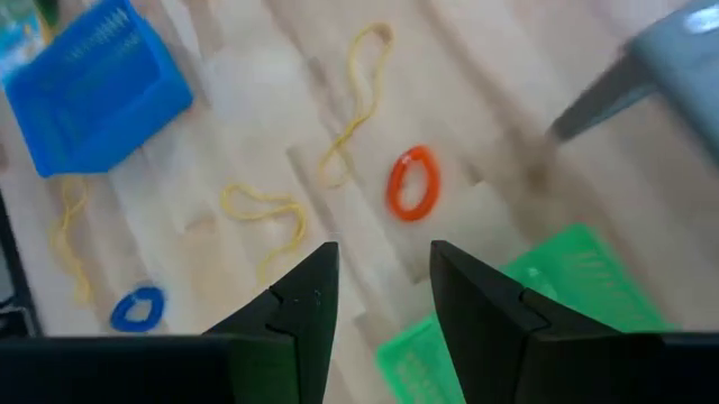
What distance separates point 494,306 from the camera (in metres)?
0.07

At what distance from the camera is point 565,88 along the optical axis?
0.28m

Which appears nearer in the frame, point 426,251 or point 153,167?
point 426,251

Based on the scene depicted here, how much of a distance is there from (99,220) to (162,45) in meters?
0.19

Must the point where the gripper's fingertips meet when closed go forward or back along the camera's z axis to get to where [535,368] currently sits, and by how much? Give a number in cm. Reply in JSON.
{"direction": "back", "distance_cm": 5.2}

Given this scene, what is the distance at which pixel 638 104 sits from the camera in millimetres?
270

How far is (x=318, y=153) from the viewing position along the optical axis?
33.0 centimetres

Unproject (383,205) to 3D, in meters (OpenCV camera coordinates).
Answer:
(0.022, 0.005, 0.310)

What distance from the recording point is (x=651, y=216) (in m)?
0.26

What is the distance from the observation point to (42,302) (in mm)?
381

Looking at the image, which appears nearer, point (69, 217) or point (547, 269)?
point (547, 269)

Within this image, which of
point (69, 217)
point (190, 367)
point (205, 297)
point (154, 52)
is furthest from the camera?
point (69, 217)

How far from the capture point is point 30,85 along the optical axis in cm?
35.4

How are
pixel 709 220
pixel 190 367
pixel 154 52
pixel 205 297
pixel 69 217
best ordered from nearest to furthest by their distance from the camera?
pixel 190 367, pixel 709 220, pixel 154 52, pixel 205 297, pixel 69 217

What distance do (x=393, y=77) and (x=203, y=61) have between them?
19.4cm

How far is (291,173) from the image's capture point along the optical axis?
0.33m

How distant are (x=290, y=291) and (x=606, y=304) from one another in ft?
0.80

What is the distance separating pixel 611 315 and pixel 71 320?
0.48 meters

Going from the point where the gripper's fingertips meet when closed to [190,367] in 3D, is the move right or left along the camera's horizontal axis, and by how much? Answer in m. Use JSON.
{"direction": "left", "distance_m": 0.026}

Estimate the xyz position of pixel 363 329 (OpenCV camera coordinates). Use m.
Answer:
(0.005, 0.107, 0.304)

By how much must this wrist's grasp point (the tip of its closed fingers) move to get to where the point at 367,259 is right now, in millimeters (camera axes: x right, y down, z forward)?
(-1, 32, 200)

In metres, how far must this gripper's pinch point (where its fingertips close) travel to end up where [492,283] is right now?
0.04

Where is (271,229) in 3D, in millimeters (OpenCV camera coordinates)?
(-76, 26, 326)

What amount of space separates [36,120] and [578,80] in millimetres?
481

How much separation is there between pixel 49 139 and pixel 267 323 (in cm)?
40.4

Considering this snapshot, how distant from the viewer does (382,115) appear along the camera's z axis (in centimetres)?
31.9

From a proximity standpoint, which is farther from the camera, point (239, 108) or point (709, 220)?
point (239, 108)
